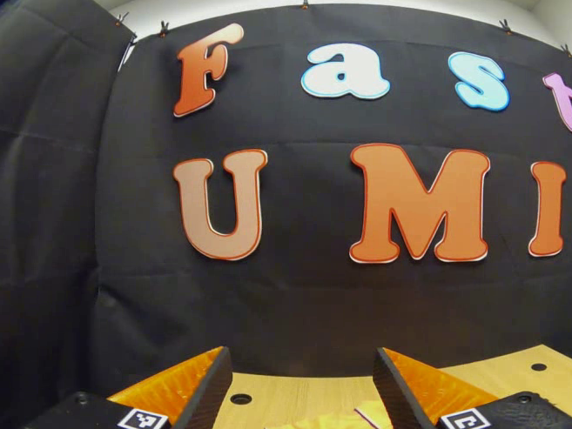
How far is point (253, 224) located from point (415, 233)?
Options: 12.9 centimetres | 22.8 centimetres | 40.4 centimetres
40.4 centimetres

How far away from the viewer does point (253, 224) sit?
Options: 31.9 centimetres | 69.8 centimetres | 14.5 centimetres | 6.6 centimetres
69.8 centimetres

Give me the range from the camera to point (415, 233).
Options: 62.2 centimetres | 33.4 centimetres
62.2 centimetres

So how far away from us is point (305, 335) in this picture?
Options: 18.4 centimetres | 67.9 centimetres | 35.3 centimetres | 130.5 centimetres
67.9 centimetres

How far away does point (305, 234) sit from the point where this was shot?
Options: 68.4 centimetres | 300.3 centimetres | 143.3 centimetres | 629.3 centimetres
68.4 centimetres

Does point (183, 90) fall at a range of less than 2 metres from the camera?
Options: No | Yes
Yes

